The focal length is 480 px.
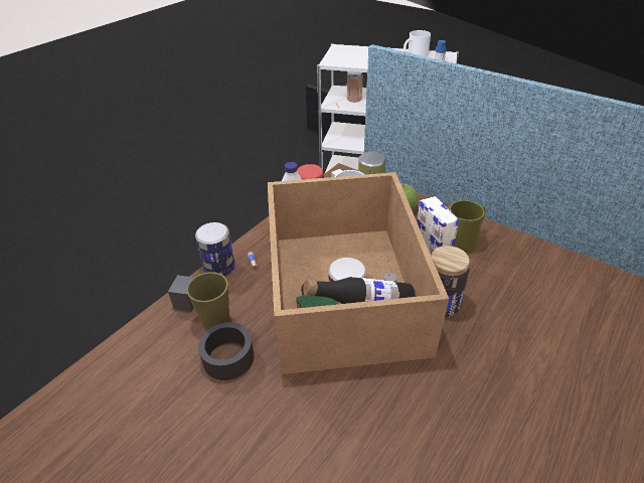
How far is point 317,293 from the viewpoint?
3.019 feet

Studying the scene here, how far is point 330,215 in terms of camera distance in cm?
117.2

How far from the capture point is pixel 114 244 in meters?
2.391

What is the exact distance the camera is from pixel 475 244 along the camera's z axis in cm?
114.9

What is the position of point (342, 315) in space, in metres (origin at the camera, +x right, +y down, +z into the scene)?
(0.035, 0.127, 0.821)

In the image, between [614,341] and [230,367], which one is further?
[614,341]

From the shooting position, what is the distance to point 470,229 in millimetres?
1104

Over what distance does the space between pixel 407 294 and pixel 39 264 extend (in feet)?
6.585

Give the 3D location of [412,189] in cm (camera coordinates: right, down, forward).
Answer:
(23.3, -13.4, 124.3)

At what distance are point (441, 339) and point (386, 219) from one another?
0.352 metres

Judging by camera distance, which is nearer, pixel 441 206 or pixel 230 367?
pixel 230 367

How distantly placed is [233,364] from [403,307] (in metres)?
0.327

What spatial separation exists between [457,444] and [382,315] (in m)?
0.246

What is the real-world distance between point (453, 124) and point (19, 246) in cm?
217.5

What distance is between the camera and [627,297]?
1.044m

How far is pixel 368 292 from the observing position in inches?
37.17

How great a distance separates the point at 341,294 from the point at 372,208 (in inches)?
12.38

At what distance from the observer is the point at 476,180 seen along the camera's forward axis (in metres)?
1.407

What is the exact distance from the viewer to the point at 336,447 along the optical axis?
80.5 centimetres

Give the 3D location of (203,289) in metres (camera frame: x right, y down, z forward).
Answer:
(-0.244, 0.098, 0.989)

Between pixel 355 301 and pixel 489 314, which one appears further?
pixel 489 314
